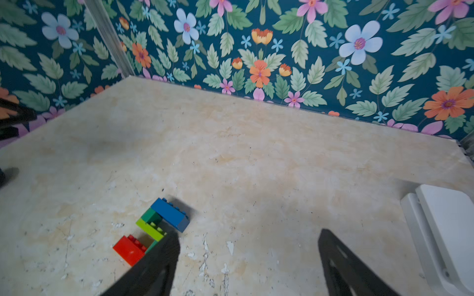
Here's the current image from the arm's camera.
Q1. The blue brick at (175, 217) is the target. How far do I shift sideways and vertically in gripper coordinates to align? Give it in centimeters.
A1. 11.8 cm to the left, 13.9 cm down.

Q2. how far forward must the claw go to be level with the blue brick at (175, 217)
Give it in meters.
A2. 0.134 m.

